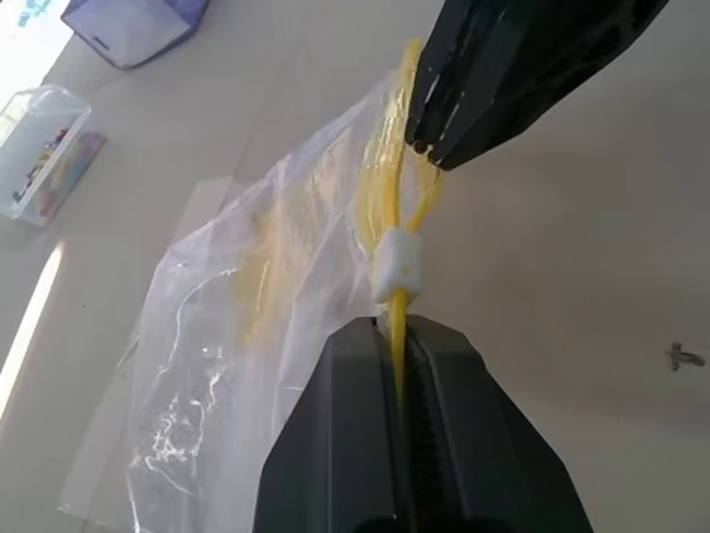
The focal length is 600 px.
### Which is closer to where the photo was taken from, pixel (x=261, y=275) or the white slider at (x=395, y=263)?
The white slider at (x=395, y=263)

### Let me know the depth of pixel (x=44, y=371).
31.6 cm

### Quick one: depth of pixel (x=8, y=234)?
45.7 cm

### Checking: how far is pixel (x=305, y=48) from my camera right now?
33.4 cm

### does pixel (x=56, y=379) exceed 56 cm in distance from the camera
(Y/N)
N

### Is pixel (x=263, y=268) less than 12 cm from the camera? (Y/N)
N

